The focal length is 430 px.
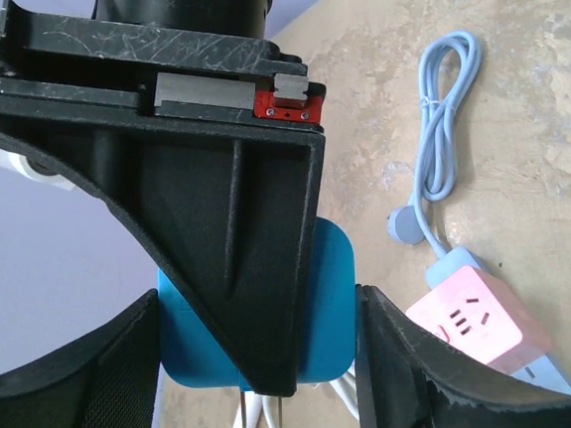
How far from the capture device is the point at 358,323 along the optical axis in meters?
0.131

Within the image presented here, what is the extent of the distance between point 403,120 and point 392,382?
1.444 feet

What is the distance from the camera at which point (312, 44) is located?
64.8 centimetres

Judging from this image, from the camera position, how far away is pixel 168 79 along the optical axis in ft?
0.377

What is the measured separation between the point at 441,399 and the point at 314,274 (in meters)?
0.099

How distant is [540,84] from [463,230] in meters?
0.144

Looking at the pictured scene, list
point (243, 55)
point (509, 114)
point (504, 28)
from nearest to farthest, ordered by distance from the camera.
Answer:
point (243, 55) < point (509, 114) < point (504, 28)

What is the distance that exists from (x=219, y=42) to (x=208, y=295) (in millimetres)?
69

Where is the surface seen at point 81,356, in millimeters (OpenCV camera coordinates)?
(-39, 27, 81)

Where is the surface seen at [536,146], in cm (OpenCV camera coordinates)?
(21.3, -5.7, 35.8)

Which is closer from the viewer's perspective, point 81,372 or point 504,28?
point 81,372

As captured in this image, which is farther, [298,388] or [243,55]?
[298,388]

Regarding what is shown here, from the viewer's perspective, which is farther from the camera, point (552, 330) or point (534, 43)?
point (534, 43)

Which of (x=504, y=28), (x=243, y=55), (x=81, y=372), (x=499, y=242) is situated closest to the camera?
(x=81, y=372)

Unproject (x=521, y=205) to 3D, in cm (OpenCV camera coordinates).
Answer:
(19.7, -0.7, 35.2)

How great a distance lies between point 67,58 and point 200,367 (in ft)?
0.286

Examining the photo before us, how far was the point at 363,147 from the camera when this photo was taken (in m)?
0.504

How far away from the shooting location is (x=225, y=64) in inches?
4.40

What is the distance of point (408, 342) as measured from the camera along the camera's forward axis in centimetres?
9.2

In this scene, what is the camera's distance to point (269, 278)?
0.121m

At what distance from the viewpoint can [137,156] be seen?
12.1 centimetres

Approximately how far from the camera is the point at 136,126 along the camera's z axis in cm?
11.3

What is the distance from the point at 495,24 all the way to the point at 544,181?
0.598 ft
